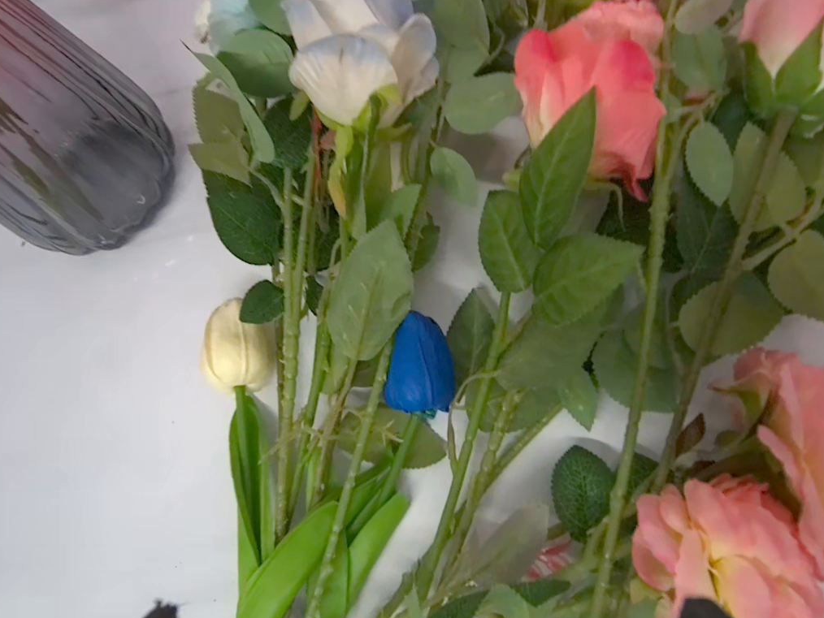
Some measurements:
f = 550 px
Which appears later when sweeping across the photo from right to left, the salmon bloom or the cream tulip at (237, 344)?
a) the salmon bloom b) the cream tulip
b

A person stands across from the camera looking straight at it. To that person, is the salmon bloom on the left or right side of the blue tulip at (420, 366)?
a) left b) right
a

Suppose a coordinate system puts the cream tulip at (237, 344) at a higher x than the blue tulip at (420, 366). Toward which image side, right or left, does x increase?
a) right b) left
b

